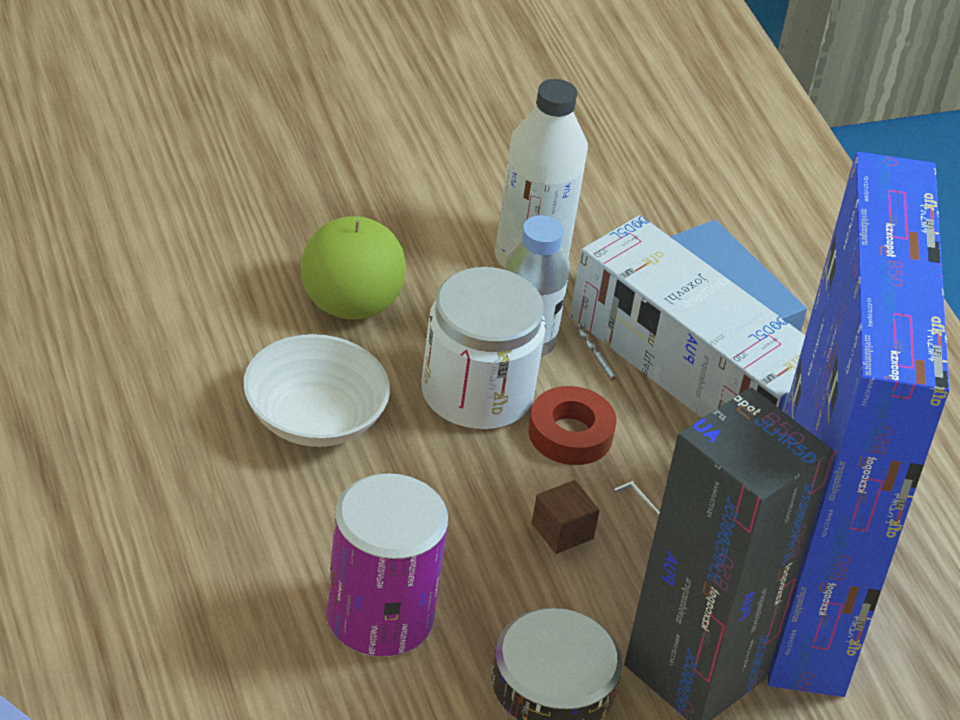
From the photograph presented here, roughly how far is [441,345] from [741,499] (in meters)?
0.349

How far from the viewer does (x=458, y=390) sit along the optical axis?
5.772ft

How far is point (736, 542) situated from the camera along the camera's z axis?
148.8cm

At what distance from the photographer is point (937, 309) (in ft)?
4.876

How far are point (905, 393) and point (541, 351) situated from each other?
0.393 meters

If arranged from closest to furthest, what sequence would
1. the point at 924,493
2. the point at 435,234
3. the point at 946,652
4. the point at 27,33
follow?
the point at 946,652 → the point at 924,493 → the point at 435,234 → the point at 27,33

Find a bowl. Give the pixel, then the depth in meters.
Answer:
(316, 389), 1.796 meters

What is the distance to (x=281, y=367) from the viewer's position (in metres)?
1.789

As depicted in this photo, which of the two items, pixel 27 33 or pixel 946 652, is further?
pixel 27 33

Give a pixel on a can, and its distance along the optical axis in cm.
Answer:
[556, 667], 159.0 cm

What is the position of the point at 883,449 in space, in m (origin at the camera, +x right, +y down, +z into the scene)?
(0.248, 0.055, 1.475)

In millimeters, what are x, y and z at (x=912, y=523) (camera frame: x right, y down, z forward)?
(318, 120, 1767)

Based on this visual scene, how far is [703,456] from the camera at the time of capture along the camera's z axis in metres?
1.475

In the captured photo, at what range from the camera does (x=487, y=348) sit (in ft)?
5.672

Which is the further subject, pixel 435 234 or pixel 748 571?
pixel 435 234

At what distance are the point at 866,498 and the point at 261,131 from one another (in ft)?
2.352

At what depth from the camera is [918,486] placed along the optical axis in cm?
179.5

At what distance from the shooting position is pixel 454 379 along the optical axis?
175.4 cm

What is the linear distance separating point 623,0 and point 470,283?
1.758 feet
